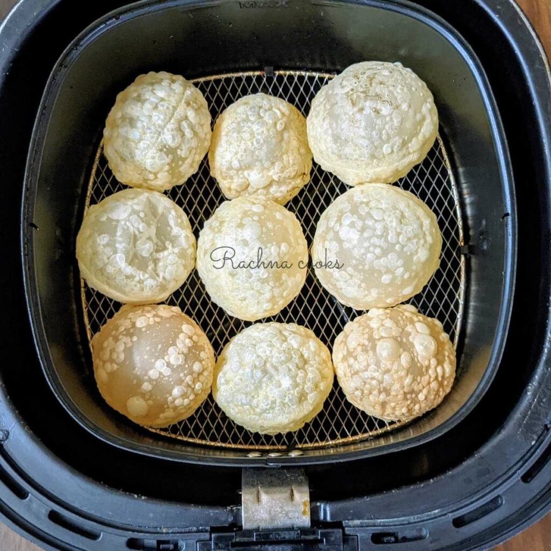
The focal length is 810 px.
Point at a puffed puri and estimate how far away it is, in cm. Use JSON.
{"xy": [372, 122], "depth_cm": 36.7}
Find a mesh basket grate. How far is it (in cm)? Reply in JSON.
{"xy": [311, 294], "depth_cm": 40.5}
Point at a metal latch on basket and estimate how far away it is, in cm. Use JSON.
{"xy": [275, 499], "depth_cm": 32.9}
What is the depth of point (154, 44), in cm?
38.6
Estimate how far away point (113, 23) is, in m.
0.364
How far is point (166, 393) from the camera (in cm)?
36.2
